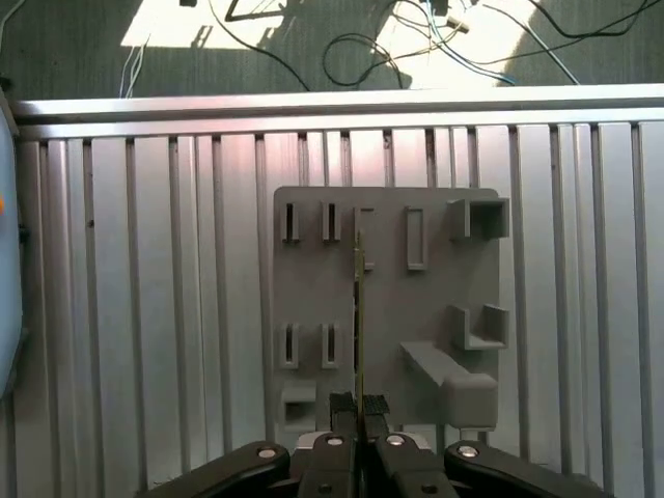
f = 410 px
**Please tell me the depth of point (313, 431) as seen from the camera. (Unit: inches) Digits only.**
13.3

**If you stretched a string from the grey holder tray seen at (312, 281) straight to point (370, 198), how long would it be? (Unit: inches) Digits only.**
3.6

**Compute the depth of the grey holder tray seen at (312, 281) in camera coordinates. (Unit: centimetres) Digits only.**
37.2

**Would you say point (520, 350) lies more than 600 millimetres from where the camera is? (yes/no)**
No

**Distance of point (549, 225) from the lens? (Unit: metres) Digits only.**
0.385

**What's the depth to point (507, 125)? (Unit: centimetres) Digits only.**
38.6

